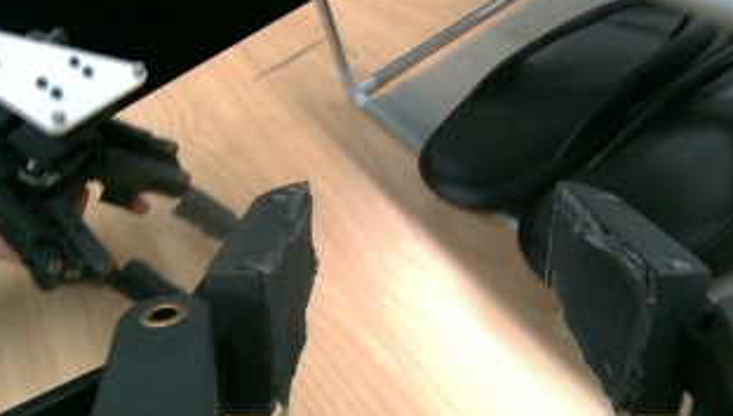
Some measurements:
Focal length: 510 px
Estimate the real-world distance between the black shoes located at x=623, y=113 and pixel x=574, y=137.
3.5 centimeters

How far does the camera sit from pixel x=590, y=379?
26.3 centimeters

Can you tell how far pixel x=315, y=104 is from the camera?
44.9 centimeters

